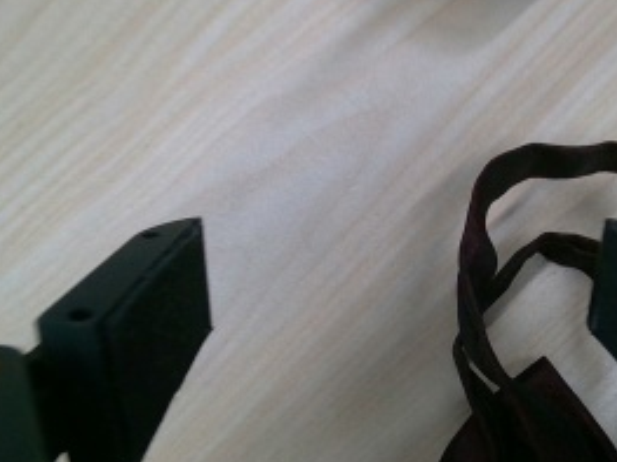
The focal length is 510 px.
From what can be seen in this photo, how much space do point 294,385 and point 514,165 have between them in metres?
0.09

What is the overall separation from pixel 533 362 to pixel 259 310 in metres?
0.08

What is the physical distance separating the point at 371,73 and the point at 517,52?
0.04m

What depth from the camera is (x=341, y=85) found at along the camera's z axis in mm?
153

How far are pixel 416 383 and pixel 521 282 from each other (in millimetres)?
40

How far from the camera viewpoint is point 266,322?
146 mm

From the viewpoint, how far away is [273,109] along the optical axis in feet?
0.51

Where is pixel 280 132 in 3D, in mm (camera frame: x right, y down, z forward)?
(-8, -29, 154)

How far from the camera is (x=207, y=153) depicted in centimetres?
15.8

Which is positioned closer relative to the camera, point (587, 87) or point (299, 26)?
point (587, 87)

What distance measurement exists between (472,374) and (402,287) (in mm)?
30

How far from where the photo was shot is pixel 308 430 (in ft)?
0.45

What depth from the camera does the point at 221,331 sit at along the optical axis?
14.8 centimetres

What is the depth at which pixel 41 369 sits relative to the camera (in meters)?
0.07

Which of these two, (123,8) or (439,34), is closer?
(439,34)

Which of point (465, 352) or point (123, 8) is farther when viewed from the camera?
point (123, 8)

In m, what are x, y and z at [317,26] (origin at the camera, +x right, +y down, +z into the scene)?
(0.003, -0.062, 0.157)

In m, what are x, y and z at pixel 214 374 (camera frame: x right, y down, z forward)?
(-0.026, 0.040, 0.146)

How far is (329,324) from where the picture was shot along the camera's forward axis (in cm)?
14.2

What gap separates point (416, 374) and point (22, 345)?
0.12 m

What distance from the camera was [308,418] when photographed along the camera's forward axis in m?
0.14
